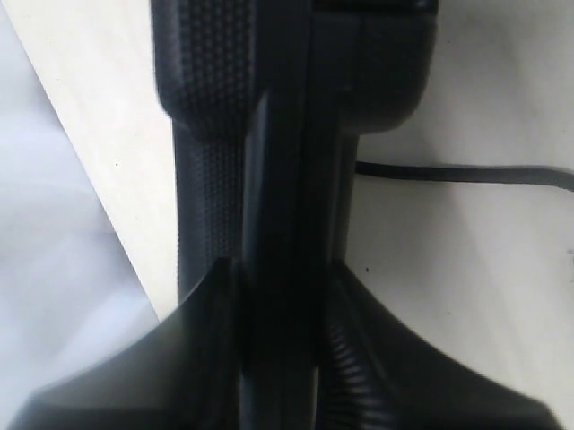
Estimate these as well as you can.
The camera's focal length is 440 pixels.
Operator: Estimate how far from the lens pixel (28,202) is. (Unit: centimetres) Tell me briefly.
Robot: Depth: 41.3 cm.
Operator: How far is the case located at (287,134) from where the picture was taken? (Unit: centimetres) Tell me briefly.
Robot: Roughly 9.6 cm from the viewpoint.
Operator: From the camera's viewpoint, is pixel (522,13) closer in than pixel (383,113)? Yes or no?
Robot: no
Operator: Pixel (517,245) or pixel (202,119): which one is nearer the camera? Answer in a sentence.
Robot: Pixel (202,119) is closer.
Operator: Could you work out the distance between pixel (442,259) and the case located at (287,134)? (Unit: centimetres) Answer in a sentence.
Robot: I'd say 13.1 cm.
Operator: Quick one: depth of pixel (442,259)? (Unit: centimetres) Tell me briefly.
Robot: Around 19.9 cm.
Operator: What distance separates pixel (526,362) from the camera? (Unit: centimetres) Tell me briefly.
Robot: Approximately 19.1 cm.
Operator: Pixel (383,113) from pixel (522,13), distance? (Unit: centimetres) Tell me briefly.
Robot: Straight line: 8.9 cm.
